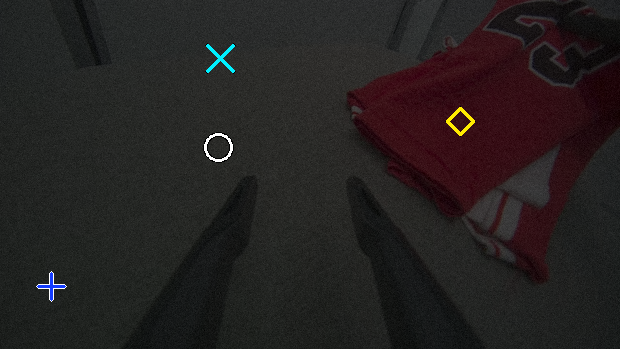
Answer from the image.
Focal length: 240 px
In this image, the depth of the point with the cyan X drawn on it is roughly 27.8 centimeters.
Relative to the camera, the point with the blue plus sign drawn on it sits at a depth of 9.0 centimeters.
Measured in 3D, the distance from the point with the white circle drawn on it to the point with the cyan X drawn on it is 16.8 centimeters.
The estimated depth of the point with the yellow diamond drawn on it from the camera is 18.3 centimeters.
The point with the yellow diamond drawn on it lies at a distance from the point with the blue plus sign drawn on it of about 25.5 centimeters.
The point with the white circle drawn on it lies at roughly 16.3 centimeters from the camera.
